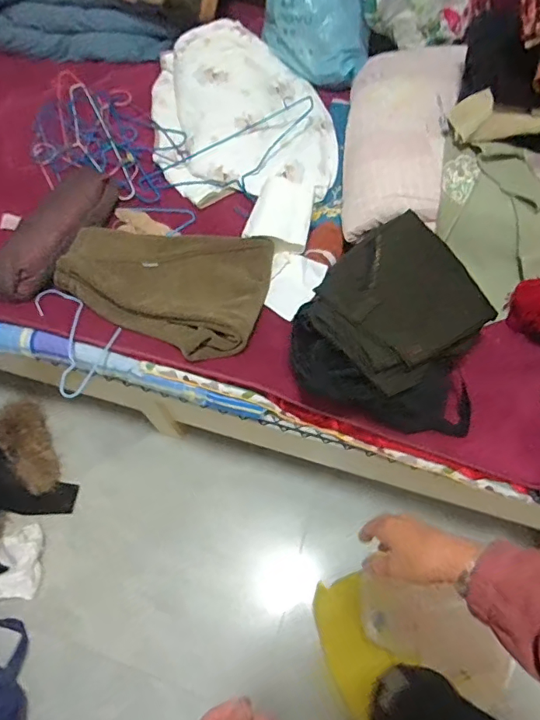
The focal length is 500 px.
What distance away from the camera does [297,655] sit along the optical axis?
1151 mm

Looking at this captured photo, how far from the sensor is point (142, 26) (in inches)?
51.11

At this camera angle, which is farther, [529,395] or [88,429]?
[88,429]

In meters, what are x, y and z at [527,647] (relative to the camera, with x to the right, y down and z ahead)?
(0.214, 0.240, 0.416)

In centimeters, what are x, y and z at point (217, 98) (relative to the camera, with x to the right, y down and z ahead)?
(-12.5, -63.0, 119.5)

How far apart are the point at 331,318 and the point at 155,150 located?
67.6 cm

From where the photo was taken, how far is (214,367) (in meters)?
0.94

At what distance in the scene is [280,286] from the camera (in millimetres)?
1032

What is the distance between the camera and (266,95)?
1.19 m

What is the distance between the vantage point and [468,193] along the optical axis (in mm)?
952

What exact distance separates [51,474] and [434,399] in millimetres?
983

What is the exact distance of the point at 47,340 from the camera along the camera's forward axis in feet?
3.25

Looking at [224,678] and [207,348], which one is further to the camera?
[224,678]

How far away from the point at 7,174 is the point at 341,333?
98.2 cm

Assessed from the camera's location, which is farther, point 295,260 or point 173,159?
point 173,159

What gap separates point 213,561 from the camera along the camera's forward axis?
1.21 metres

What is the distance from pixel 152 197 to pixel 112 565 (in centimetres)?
88.4

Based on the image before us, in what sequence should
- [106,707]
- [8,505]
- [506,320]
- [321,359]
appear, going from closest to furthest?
[321,359]
[506,320]
[106,707]
[8,505]

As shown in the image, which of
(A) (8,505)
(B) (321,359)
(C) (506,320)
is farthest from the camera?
(A) (8,505)

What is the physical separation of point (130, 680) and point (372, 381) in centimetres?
90.2

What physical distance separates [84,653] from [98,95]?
4.555 feet

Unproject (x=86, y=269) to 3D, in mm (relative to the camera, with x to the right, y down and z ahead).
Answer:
(-358, -176, 968)

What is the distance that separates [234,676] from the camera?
1.12 meters
